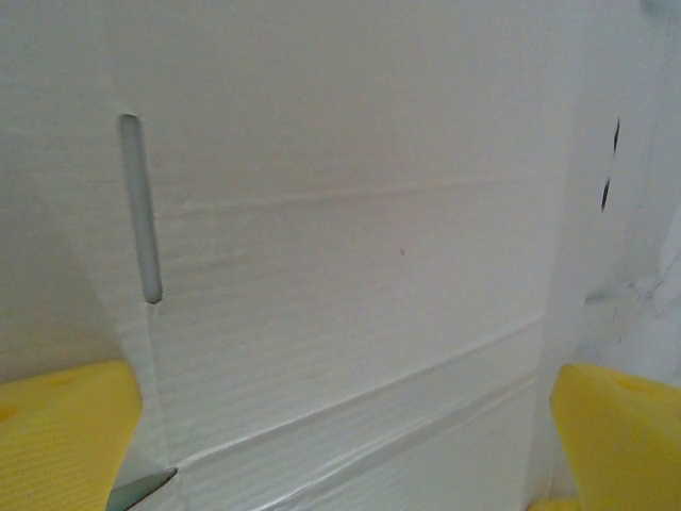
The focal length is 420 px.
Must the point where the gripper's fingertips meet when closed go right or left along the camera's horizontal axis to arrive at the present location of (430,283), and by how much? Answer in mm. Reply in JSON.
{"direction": "right", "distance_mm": 30}

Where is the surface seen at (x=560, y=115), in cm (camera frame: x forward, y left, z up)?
(16.1, -8.6, 5.4)

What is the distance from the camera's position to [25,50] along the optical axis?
0.234 ft

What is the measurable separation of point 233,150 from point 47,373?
0.199ft

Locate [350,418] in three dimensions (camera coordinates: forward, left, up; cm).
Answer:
(13.5, -0.4, -5.4)

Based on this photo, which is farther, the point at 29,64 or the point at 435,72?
the point at 435,72

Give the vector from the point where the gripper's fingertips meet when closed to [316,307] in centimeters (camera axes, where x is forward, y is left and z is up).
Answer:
(2.3, 0.7, 1.5)

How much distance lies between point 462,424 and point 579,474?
0.090 metres

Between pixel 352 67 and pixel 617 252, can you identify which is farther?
pixel 617 252

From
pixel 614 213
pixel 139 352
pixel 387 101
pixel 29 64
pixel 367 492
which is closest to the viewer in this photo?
pixel 29 64

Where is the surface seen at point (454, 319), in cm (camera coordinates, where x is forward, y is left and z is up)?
(15.3, -4.3, -2.4)

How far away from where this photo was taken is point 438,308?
147mm

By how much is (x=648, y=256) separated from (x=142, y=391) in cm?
27.0

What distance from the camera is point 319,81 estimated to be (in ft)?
0.337

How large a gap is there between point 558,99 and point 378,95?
0.288 feet

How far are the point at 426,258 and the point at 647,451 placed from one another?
80mm

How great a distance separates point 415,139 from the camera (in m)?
0.124

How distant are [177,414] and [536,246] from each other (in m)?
0.147

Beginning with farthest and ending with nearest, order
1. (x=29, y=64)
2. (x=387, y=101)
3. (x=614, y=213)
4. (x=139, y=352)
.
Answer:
(x=614, y=213) > (x=387, y=101) > (x=139, y=352) > (x=29, y=64)

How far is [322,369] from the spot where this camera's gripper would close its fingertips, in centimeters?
3.0

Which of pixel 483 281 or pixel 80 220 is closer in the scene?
pixel 80 220

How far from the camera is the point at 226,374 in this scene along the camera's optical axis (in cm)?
10.7

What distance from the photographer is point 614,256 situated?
0.216m

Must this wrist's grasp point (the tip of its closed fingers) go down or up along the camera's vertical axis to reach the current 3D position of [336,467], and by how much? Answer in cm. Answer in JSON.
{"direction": "down", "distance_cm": 4.1}

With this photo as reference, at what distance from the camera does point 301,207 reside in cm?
10.8

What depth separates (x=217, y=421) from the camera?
0.108 m

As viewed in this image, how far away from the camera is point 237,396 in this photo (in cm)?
11.0
